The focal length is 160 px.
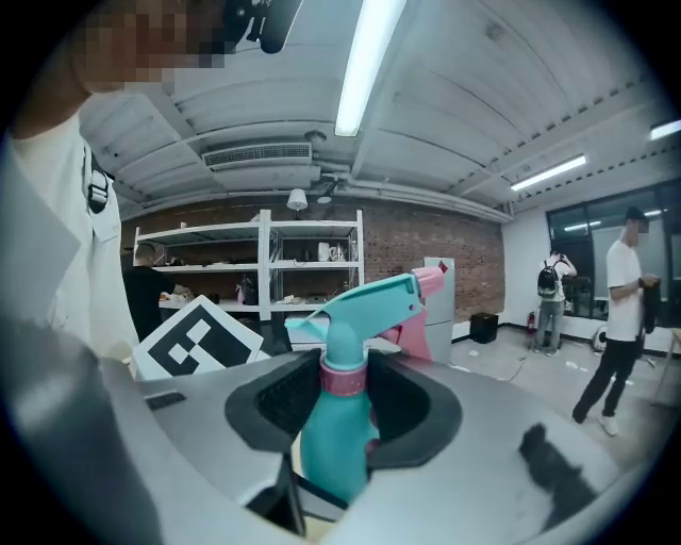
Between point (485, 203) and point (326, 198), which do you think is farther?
point (485, 203)

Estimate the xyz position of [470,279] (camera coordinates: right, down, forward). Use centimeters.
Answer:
(259.4, 14.2, 282.8)

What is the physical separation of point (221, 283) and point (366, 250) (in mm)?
2191

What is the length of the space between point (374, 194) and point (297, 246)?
1355 mm

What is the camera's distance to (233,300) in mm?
1750

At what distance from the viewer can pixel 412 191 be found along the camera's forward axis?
213.8 centimetres

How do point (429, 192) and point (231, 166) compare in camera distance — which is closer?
point (231, 166)

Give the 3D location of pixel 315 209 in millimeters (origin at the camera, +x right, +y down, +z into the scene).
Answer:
(-450, -963, 2323)

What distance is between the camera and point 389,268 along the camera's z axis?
8.261 ft

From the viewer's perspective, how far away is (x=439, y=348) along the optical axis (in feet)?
6.407

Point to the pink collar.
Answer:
(344, 378)

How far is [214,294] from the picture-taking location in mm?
1530

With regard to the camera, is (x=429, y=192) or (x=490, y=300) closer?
(x=429, y=192)

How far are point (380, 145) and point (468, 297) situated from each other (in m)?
3.183

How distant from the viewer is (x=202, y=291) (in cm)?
187.8

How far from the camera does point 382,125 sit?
1.382 metres

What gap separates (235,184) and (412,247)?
9.449 feet

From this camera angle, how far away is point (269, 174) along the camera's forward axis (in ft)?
5.644
